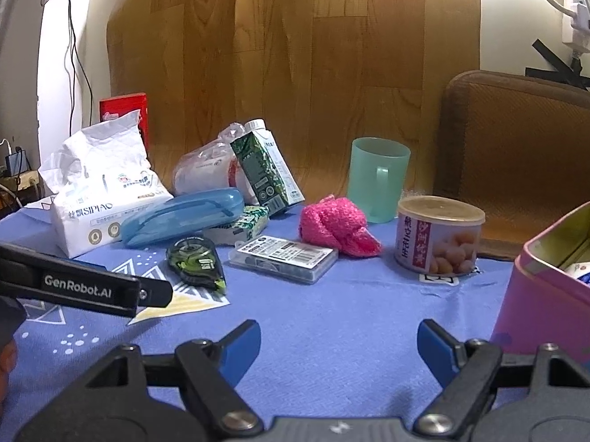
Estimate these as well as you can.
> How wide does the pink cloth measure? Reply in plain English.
Just about 0.046 m.
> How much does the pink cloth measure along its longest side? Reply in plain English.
I'd say 0.066 m.
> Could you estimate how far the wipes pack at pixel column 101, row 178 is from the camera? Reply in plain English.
It's roughly 0.316 m from the lens.
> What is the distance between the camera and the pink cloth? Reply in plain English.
Maybe 0.303 m.
